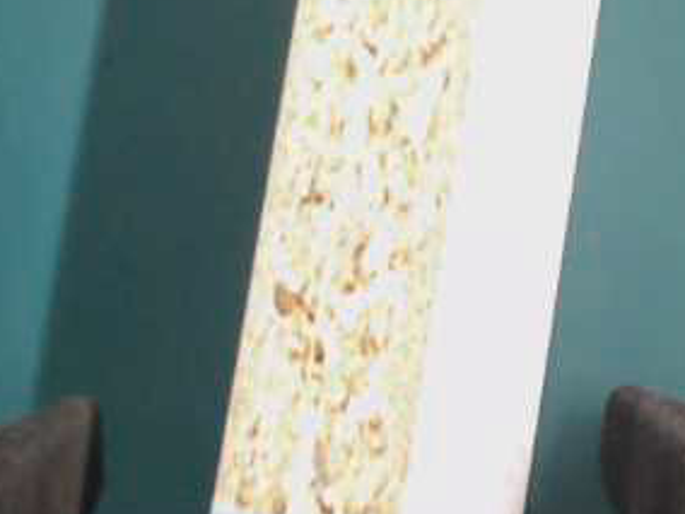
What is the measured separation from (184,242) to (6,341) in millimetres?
25

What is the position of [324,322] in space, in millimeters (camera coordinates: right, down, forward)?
(-1, 5, 118)

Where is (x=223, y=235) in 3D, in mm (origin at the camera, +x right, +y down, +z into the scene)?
(-14, -2, 175)

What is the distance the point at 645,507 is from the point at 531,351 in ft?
0.060

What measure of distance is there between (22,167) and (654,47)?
2.93 inches

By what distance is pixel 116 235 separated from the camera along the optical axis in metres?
0.179

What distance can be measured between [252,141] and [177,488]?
0.133ft

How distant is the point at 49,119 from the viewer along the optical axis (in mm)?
184

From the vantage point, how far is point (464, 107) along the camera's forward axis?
11.8cm

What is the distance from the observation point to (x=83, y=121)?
18.3 cm

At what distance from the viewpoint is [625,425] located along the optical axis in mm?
152

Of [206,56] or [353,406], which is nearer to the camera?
[353,406]

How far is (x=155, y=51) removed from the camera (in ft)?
0.597

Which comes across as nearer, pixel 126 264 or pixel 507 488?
pixel 507 488

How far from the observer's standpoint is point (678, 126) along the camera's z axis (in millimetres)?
165

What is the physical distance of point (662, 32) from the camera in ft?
0.548

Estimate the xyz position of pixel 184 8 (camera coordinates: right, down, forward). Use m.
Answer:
(-0.019, -0.029, 0.182)

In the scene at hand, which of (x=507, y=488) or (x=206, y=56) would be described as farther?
(x=206, y=56)

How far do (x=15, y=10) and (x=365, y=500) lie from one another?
0.098m

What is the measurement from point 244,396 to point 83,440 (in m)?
0.036

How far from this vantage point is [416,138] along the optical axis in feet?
0.389
